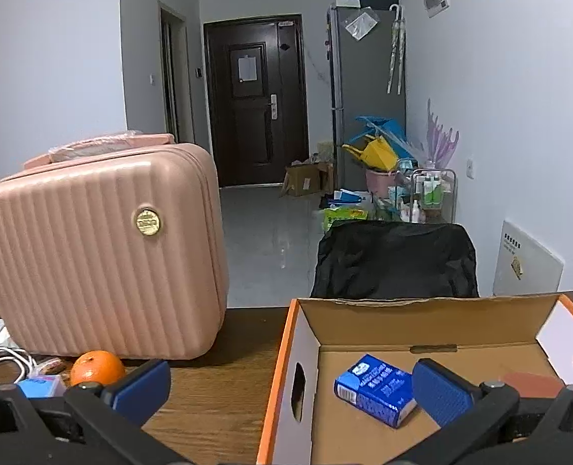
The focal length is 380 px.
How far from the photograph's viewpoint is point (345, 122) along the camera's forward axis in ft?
9.241

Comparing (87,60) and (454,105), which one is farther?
(87,60)

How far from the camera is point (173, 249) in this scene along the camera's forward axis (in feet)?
1.171

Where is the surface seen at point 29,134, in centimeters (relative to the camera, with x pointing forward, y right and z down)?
(240.5, -199.5, -81.9)

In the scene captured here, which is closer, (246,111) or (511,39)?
(511,39)

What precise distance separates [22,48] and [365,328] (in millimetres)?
3192

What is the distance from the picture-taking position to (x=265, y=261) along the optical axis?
2.676 m

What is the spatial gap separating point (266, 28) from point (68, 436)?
4.840 metres

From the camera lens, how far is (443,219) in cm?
189.8

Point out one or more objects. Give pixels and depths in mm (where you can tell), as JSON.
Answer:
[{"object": "pink case", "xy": [102, 253], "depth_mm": 358}, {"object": "cardboard box", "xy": [295, 376]}, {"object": "counter", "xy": [213, 396], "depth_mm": 365}]

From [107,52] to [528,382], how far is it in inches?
111.13

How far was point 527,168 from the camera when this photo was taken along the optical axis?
1171 millimetres

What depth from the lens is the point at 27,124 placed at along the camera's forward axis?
2.379 metres

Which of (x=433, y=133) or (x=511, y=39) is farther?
(x=433, y=133)

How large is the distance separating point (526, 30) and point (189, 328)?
141.6 centimetres

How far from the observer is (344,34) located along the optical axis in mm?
2592

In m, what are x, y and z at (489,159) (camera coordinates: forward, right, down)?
(1.473, 0.881, -0.337)

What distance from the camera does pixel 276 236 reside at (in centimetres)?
314.0
